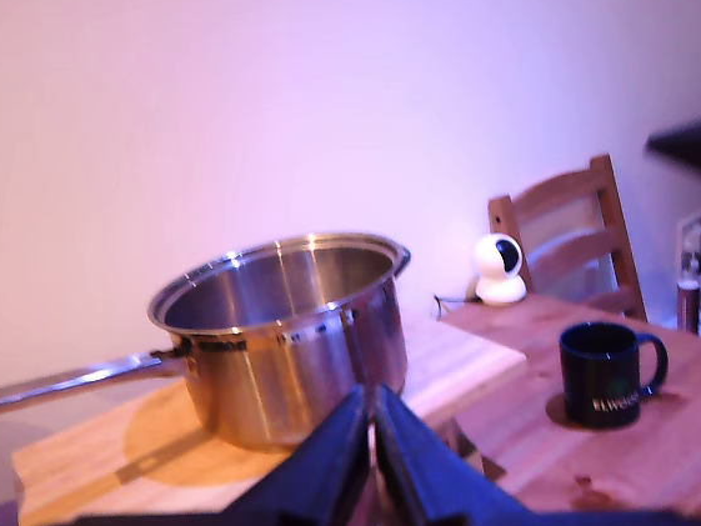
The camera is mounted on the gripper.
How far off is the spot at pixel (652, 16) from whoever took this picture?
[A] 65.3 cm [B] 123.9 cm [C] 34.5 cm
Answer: [B] 123.9 cm
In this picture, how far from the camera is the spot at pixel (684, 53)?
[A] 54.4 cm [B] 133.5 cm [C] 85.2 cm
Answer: [B] 133.5 cm
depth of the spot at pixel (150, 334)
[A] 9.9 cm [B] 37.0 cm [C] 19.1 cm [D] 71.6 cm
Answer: [D] 71.6 cm
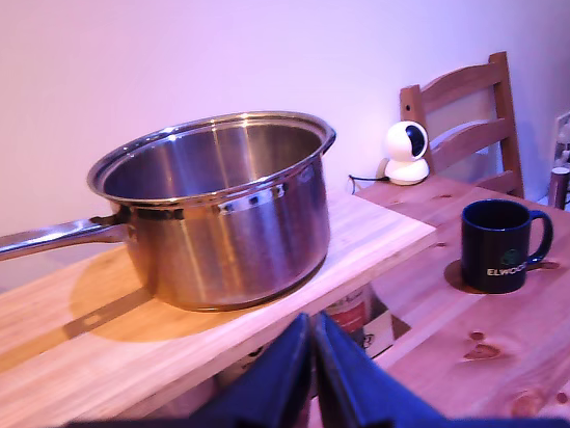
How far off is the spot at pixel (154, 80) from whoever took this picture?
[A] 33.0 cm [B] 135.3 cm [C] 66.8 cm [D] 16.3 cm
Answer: [C] 66.8 cm
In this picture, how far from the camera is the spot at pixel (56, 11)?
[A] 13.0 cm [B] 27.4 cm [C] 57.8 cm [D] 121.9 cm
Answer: [C] 57.8 cm
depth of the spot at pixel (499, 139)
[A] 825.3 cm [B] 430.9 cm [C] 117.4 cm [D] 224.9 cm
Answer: [C] 117.4 cm
